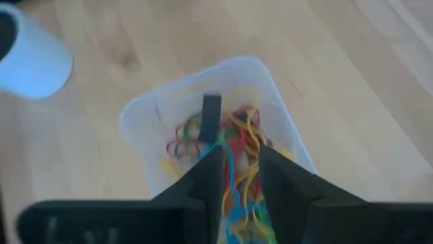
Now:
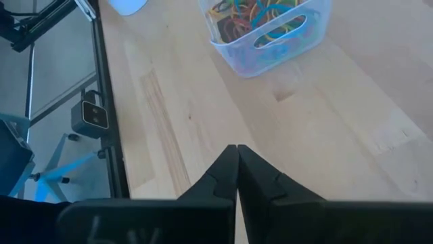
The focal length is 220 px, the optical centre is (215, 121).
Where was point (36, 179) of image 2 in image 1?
out of view
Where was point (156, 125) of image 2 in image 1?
out of view
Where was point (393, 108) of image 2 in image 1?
out of view
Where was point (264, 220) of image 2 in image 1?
on the gripper
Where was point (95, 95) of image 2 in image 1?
out of view
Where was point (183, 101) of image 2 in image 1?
out of view
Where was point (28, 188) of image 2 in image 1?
out of view
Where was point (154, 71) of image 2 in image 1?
hidden
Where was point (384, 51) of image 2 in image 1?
out of view
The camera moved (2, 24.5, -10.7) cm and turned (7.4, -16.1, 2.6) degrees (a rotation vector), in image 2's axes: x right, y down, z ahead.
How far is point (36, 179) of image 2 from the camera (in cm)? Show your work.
Same point in image 1: out of view, so can't triangulate
Depth by eye ≈ 154.2 cm
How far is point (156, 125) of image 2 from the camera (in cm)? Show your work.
Same point in image 1: out of view, so can't triangulate
Depth by eye ≈ 32.6 cm
